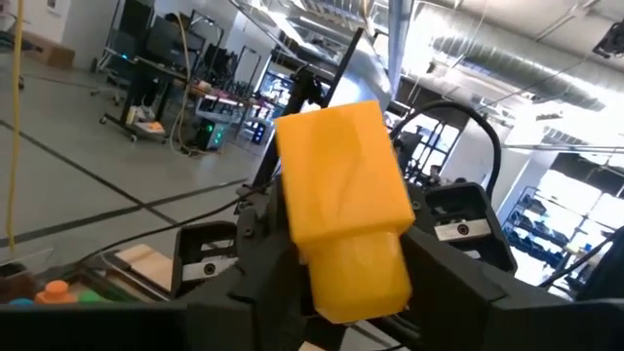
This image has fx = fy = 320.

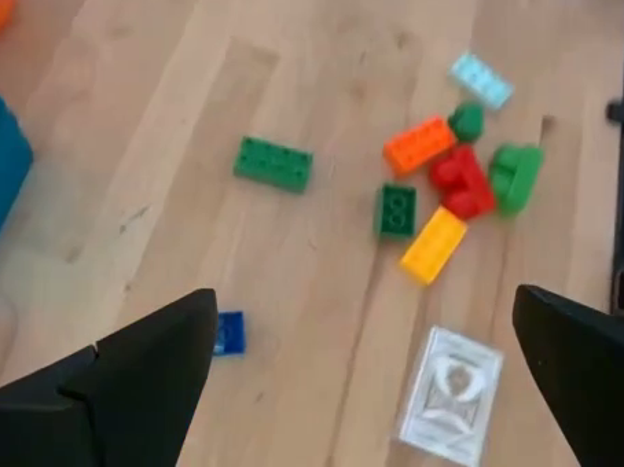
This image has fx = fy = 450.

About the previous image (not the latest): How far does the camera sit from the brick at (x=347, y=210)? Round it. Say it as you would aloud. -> Three inches.
